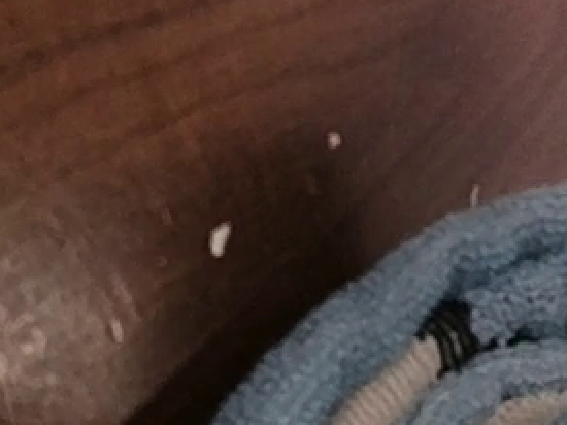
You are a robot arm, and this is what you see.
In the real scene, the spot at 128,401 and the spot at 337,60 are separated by 46mm, point to point.
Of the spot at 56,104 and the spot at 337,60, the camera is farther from the spot at 337,60.
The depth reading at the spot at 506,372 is 86mm.
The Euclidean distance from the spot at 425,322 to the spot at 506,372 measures 13mm.
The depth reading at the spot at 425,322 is 90mm.
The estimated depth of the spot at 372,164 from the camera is 93mm.
